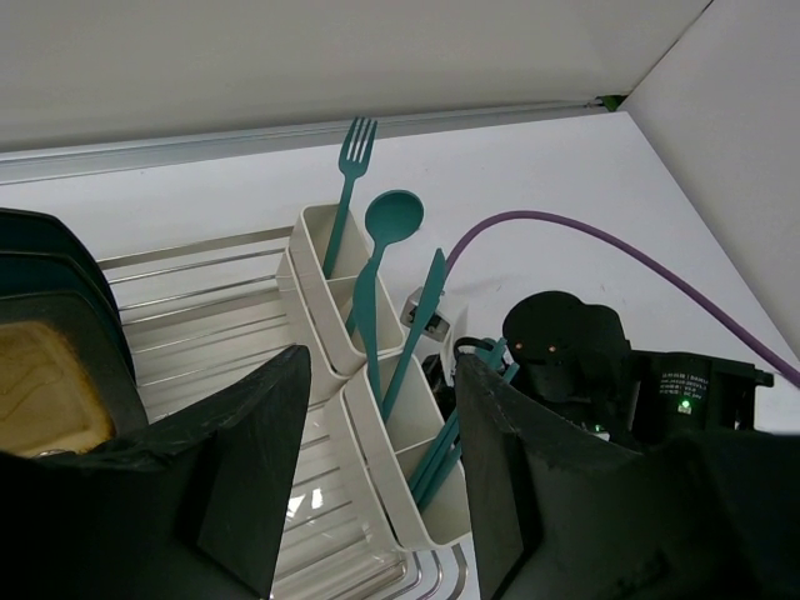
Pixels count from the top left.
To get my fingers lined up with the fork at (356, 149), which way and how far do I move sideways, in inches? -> Left by 1.1 in.
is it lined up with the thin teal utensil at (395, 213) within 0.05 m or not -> No.
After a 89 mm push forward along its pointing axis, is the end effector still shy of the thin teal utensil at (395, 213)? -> Yes.
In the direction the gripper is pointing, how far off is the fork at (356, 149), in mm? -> About 245 mm.
